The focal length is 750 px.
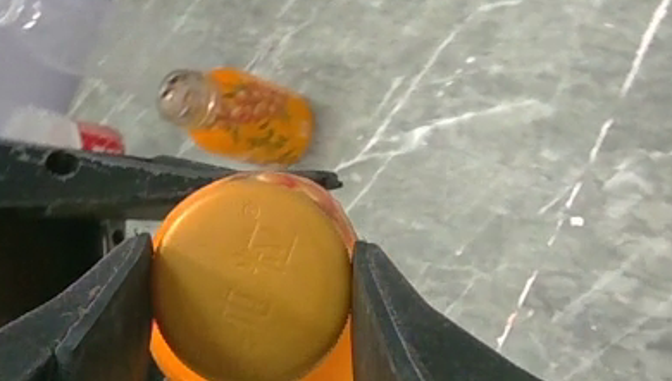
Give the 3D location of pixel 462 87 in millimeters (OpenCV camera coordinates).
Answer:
(83, -69, 504)

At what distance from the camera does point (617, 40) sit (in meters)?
0.45

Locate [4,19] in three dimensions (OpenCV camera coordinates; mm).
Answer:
(-226, -116, 488)

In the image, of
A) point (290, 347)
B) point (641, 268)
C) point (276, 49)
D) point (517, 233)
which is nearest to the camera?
point (290, 347)

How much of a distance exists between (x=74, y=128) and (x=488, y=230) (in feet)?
1.09

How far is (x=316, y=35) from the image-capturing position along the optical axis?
58.1 cm

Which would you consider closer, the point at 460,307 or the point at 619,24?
the point at 619,24

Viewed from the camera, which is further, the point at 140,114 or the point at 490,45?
the point at 140,114

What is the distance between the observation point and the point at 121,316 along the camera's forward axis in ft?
0.32

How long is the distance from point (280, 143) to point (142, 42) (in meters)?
0.14

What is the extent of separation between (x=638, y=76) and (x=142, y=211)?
12.94 inches

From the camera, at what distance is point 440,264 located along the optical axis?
49.4cm

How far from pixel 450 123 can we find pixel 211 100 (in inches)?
6.32

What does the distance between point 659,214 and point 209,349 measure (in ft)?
1.16

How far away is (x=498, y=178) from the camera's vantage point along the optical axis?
0.48 m

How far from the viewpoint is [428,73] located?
51.9cm

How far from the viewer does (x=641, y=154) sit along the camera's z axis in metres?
0.43

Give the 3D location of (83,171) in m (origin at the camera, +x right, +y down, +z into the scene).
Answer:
(-0.072, -0.005, 0.208)

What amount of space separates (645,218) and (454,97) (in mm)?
144

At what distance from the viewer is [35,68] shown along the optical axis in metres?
0.73

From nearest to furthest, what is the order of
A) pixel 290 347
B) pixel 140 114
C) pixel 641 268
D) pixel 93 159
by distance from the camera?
1. pixel 290 347
2. pixel 93 159
3. pixel 641 268
4. pixel 140 114

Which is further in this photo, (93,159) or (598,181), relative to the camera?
(598,181)

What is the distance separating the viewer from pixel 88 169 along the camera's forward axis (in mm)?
209
